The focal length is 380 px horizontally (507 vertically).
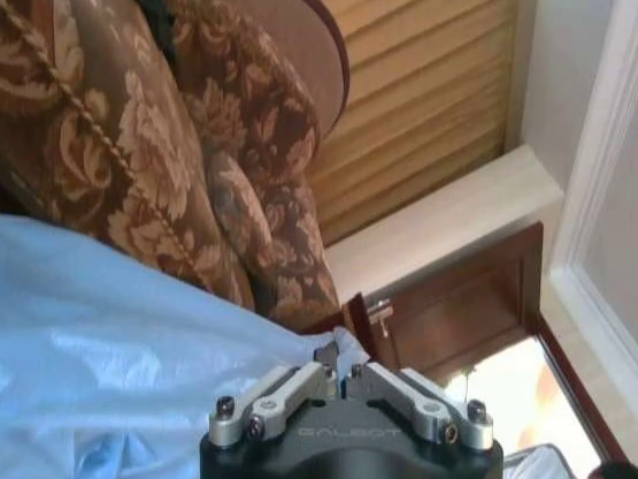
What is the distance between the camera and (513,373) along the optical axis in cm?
292.1

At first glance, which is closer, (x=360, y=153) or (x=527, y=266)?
(x=527, y=266)

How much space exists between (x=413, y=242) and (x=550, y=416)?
137.2 cm

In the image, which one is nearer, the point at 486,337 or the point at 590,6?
the point at 590,6

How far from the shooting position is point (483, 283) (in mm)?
2629

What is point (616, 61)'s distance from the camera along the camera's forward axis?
6.390 ft

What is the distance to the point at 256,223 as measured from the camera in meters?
1.305

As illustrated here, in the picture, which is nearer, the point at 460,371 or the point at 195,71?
the point at 195,71

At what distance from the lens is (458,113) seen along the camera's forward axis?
3.026 m

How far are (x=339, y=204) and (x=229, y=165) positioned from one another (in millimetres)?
2010

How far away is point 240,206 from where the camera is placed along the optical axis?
48.96 inches

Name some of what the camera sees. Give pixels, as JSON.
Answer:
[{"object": "bag", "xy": [97, 356]}]

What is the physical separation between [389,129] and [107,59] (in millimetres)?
2450

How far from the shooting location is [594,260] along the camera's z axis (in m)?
2.691

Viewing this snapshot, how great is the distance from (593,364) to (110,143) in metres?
3.150

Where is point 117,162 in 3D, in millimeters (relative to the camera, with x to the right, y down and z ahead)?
(-412, -118, 762)

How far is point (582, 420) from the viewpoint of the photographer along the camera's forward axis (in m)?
2.582

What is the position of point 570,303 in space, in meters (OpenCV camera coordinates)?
(1.935, 0.367, 2.862)
